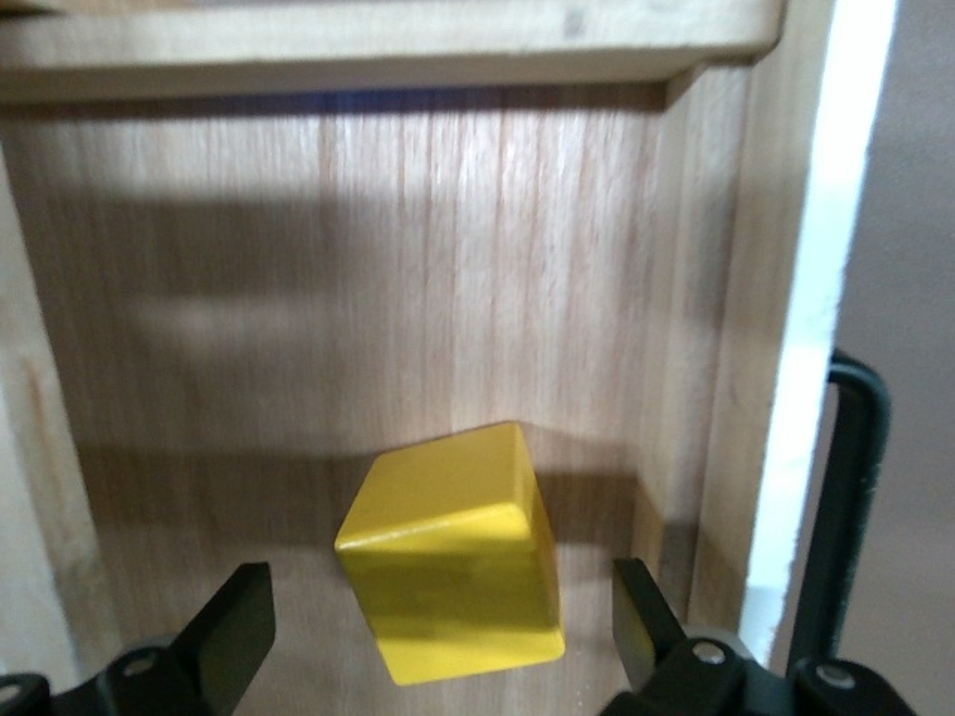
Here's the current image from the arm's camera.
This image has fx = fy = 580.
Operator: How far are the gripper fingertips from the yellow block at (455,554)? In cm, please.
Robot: 2.5
